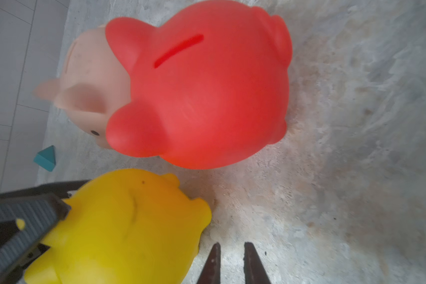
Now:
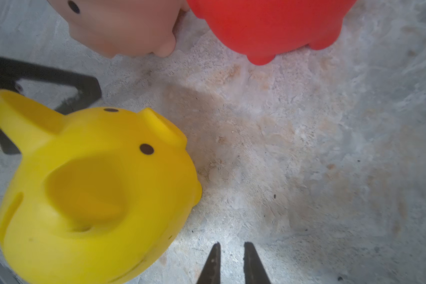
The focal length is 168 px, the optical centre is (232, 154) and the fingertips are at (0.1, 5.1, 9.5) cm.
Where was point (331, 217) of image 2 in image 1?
[317, 273]
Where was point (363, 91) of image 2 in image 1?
[329, 151]
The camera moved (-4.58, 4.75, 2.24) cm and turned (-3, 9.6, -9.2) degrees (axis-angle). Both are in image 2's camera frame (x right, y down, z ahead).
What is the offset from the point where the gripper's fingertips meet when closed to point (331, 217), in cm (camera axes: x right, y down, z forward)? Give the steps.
Same point in image 1: (317, 273)
Lens distortion: small
Without the rotation = (317, 273) rotated by (3, -9.6, 9.2) degrees = (265, 263)
Disparity in x = 265 - 331 = -66 px
Pixels from centre = 265 - 232 = 33 px
Depth = (focal length × move right - pixels from centre × move ahead) / disparity = (168 × (-4.58) - 33 × 2.24) / (-66) = (-769.44 - 73.92) / (-66) = -843.36 / (-66) = 12.8 cm
Right of the camera ≈ 7.6 cm
Down from the camera ≈ 4.4 cm
Offset = (right, down, depth) - fingertips = (7.6, 4.4, 12.8) - (0.1, 5.1, 9.5) = (7.5, -0.7, 3.3) cm
Between the fingers? no
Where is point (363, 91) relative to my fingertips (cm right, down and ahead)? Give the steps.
Same point in image 1: (329, 151)
Lens distortion: small
Without the rotation = (329, 151) rotated by (3, -9.6, 9.2) degrees = (295, 155)
Disparity in x = 295 - 363 = -68 px
Pixels from centre = 295 - 232 = 63 px
Depth = (focal length × move right - pixels from centre × move ahead) / disparity = (168 × (-4.58) - 63 × 2.24) / (-68) = (-769.44 - 141.12) / (-68) = -910.56 / (-68) = 13.4 cm
Right of the camera ≈ 10.5 cm
Down from the camera ≈ -4.7 cm
Offset = (right, down, depth) - fingertips = (10.5, -4.7, 13.4) - (0.1, 5.1, 9.5) = (10.4, -9.8, 3.9) cm
Between the fingers? no
